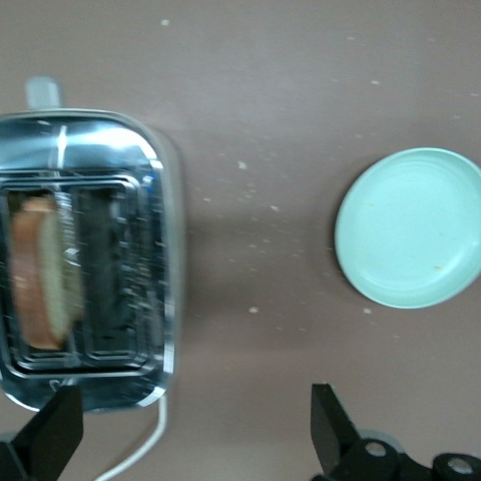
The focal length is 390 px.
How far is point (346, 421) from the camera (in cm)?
12.0
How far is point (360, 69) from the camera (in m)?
0.445
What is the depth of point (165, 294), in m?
0.307
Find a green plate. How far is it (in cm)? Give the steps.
Pixel: (418, 220)
Edge pixels: (417, 148), (417, 307)
Span in pixels = 307 - 148 = 159 px
Real span ≈ 19.8 cm
Distance from the camera = focal length * real span / span in pixels = 390 * 19.8 / 159 = 48.6 cm
